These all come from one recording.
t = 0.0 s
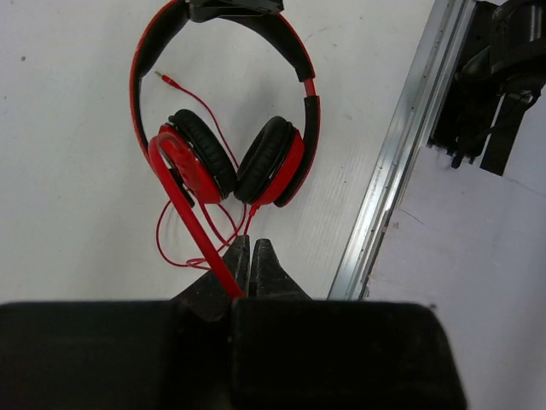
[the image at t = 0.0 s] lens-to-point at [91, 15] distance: 43.3 centimetres
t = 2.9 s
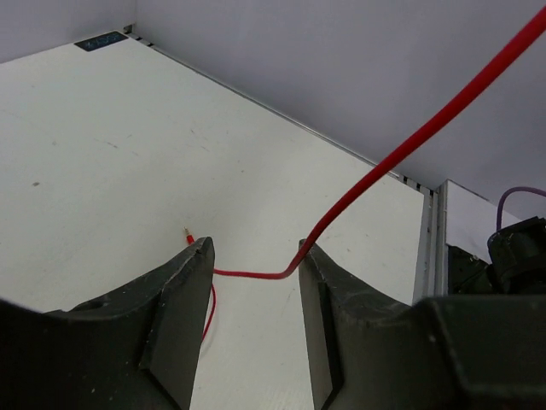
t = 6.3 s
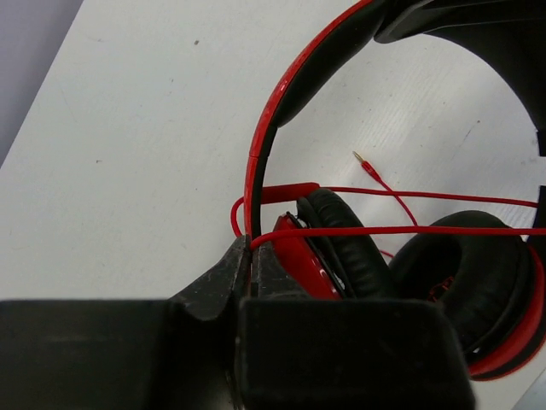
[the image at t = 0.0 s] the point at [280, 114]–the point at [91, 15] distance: 28.0 centimetres
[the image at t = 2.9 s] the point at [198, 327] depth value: 12.4 centimetres
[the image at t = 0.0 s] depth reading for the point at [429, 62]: 44.9 centimetres
